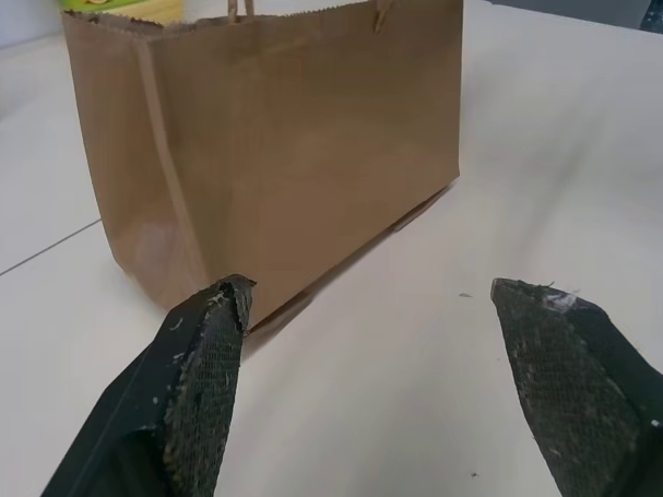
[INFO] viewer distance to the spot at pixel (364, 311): 23 centimetres.
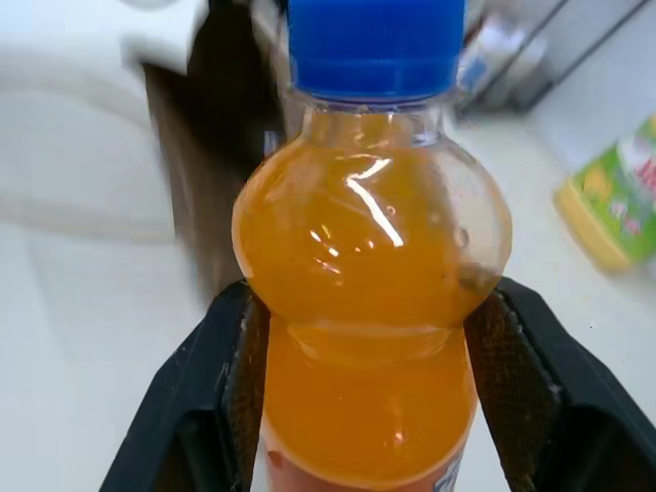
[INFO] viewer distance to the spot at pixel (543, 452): 6 centimetres.
